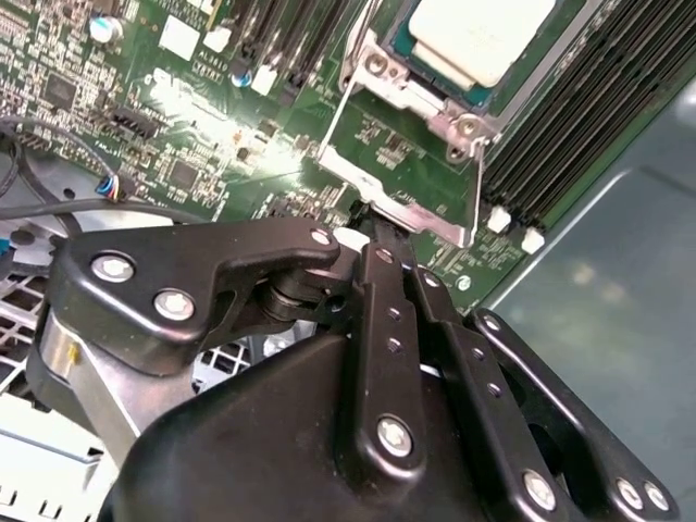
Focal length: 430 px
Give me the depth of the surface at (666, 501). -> 8.6 cm
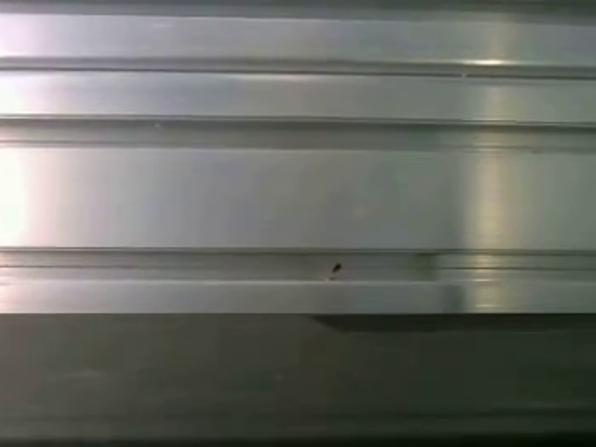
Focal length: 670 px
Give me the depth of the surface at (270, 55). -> 21.0 cm
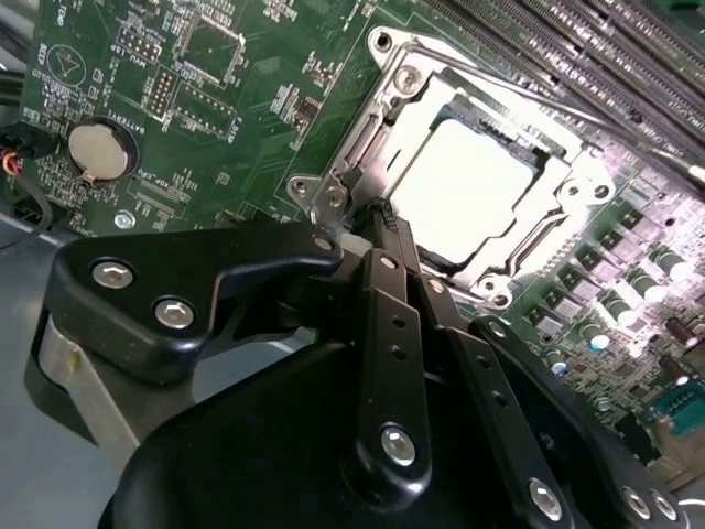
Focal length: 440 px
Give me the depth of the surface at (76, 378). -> 7.3 cm
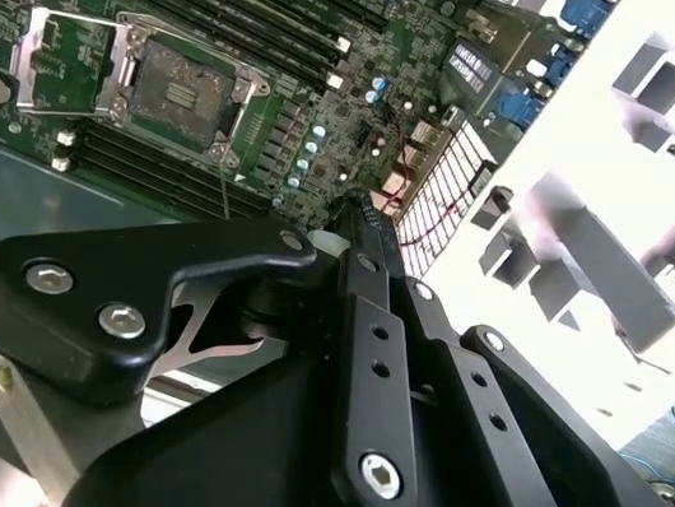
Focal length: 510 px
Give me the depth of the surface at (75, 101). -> 33.7 cm
